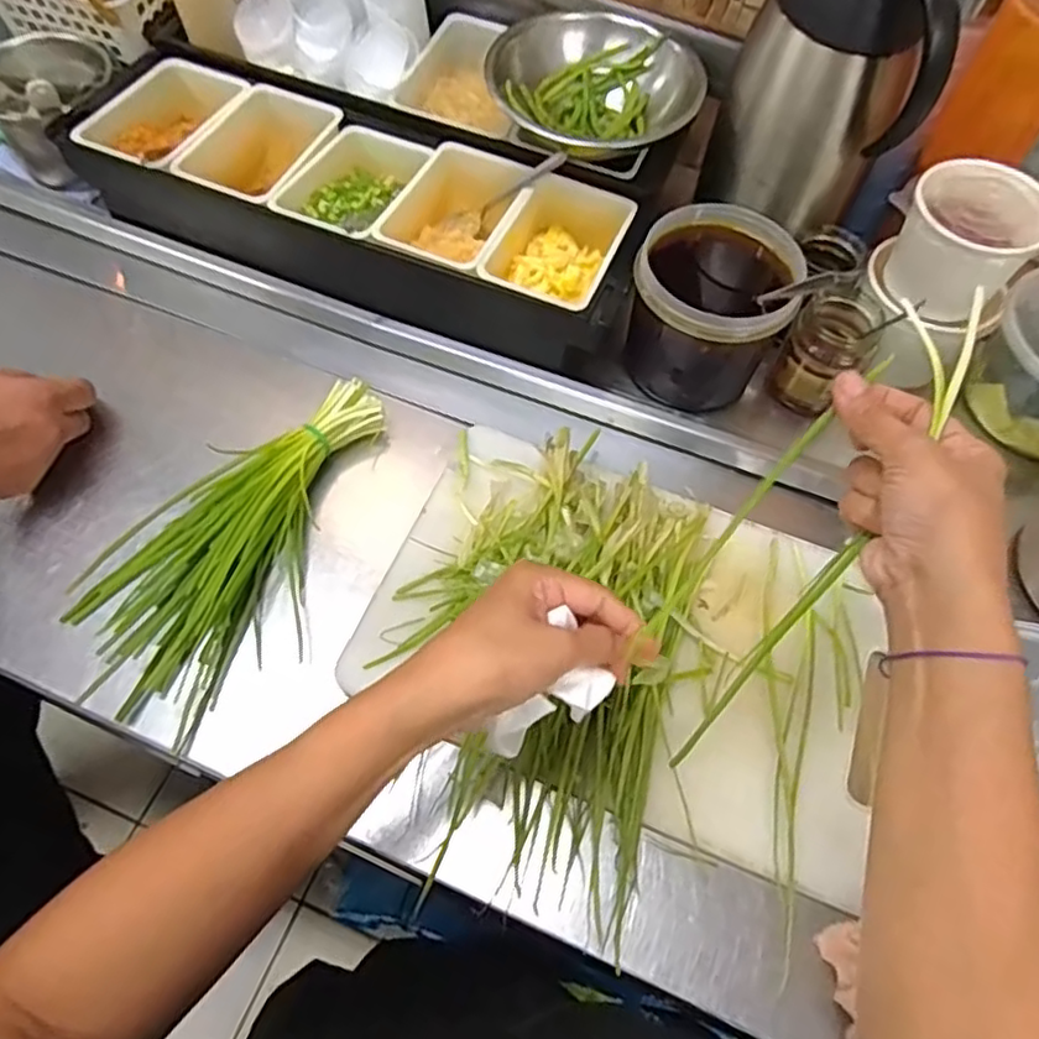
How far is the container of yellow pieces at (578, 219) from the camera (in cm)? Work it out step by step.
Endpoints: (584, 184), (527, 296)
Actual size: about 10.3 cm
Size in pixels = sqrt((584 - 527)^2 + (296 - 184)^2) = 126 px
Focal length: about 740 px
Distance from the camera = focal length * actual size / size in pixels = 740 * 10.3 / 126 = 60.5 cm
